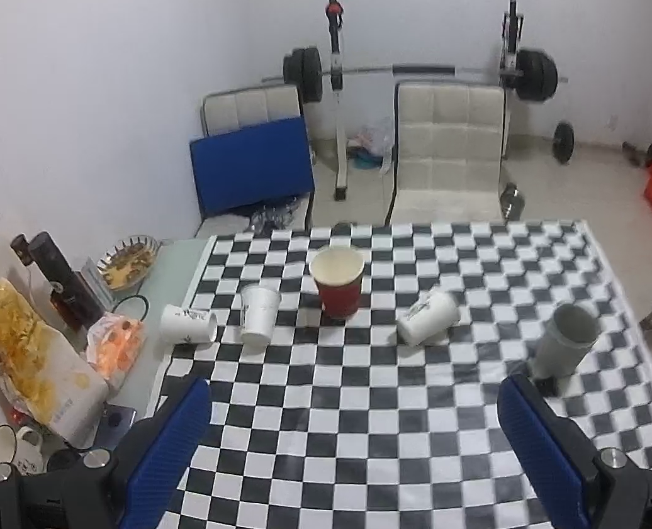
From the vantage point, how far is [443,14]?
1864mm

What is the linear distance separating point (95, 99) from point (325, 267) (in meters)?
0.72

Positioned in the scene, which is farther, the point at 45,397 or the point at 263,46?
the point at 263,46

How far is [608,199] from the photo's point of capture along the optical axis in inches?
75.93

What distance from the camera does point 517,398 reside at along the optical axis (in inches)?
3.94

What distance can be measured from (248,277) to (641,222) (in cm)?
227.2

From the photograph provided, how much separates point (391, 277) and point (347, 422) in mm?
295

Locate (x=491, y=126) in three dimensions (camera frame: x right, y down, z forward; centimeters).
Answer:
(56.9, -48.7, 120.4)

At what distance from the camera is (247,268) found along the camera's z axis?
2.564 feet

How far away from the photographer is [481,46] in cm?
197.2

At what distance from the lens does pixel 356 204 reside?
2090 millimetres

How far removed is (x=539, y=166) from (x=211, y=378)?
2433mm

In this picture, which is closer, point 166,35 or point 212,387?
point 212,387

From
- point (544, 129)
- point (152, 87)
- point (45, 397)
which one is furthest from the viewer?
point (544, 129)

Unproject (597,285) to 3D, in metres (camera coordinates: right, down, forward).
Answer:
(0.537, 0.040, 0.632)

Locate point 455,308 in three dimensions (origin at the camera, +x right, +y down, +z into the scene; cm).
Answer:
(20.1, 6.9, 57.9)

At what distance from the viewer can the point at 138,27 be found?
2.904ft

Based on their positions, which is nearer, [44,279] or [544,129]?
[44,279]

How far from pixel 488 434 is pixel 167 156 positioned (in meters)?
1.18

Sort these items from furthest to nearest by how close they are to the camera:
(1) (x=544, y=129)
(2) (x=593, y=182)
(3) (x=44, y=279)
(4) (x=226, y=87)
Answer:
1. (1) (x=544, y=129)
2. (2) (x=593, y=182)
3. (4) (x=226, y=87)
4. (3) (x=44, y=279)

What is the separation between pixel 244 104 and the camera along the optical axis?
136.3 cm

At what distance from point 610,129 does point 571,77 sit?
0.58 metres

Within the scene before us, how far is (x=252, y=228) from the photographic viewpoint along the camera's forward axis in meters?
1.35
